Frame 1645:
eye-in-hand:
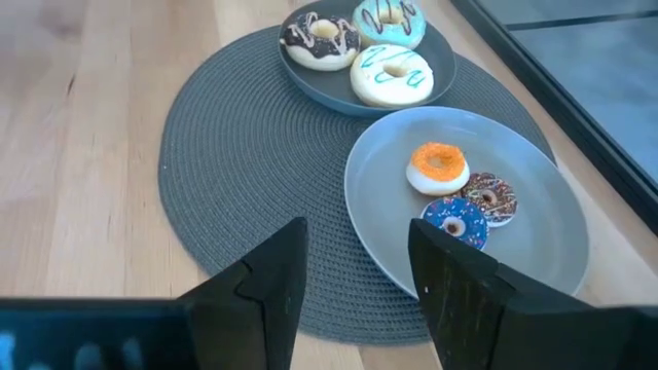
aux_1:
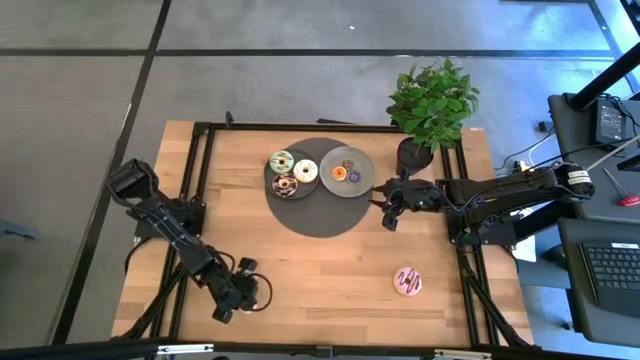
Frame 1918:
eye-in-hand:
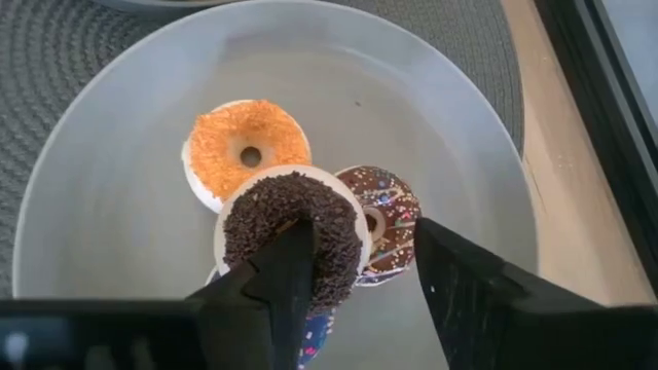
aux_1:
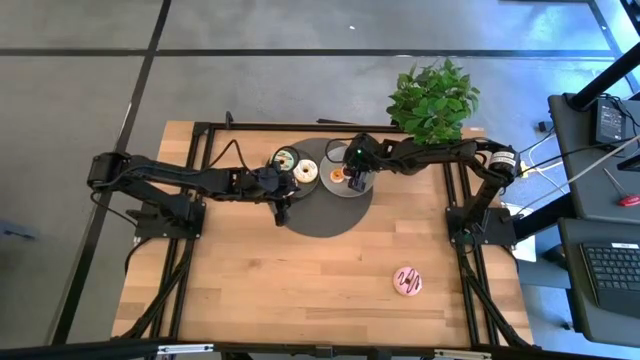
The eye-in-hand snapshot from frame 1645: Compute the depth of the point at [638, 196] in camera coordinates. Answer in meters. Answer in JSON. {"estimate_m": 0.301}
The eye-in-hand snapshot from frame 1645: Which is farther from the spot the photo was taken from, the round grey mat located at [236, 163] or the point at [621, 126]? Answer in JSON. {"estimate": "point at [621, 126]"}
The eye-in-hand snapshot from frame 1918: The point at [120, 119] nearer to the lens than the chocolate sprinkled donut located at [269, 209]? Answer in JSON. {"estimate": false}
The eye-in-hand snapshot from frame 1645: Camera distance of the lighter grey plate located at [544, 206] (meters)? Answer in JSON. {"estimate_m": 0.277}
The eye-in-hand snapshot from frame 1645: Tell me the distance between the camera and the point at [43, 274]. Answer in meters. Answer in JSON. {"estimate_m": 0.217}
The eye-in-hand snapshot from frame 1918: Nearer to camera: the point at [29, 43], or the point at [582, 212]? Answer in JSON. {"estimate": "point at [29, 43]"}
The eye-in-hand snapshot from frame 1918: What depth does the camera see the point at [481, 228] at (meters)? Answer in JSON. {"estimate_m": 0.148}
